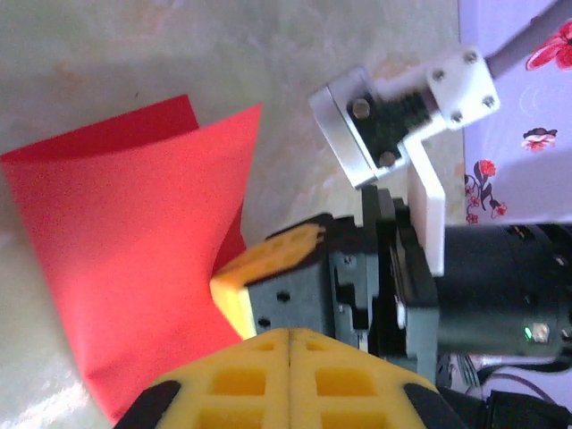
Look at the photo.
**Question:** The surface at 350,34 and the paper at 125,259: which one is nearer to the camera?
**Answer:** The paper at 125,259.

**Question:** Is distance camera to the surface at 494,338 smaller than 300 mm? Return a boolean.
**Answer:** True

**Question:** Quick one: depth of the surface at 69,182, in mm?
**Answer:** 131 mm.

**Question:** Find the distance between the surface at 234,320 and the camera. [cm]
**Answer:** 16.5 cm.

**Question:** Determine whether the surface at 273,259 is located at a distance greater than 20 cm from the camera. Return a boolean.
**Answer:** False

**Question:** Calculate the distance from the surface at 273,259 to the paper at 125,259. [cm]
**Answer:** 6.3 cm.

